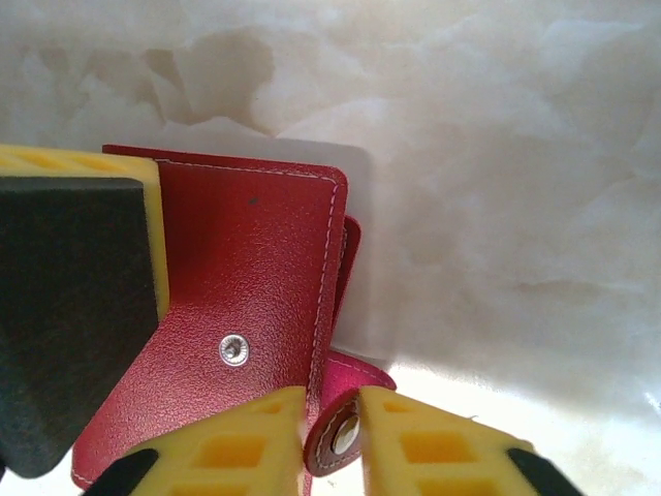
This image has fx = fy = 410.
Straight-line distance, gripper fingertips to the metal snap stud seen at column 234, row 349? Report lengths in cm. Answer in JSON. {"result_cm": 4}
